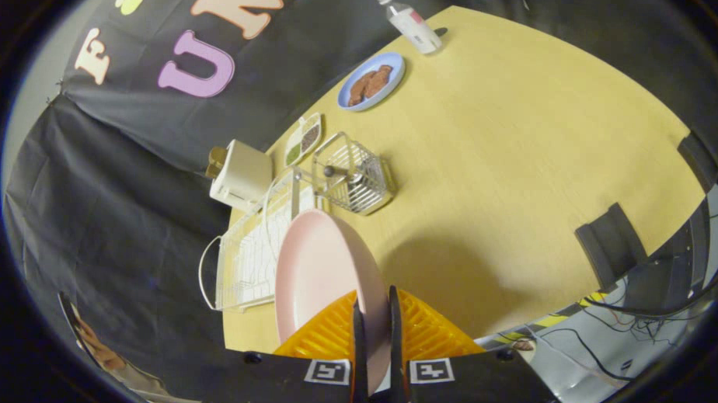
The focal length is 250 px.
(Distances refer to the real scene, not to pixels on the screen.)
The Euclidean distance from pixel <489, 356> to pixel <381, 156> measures 42.0 cm.
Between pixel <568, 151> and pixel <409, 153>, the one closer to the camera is pixel <568, 151>.
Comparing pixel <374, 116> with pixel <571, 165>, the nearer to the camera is pixel <571, 165>.
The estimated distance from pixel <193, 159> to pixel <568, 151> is 125.4 cm.
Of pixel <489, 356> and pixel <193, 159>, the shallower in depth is pixel <489, 356>.
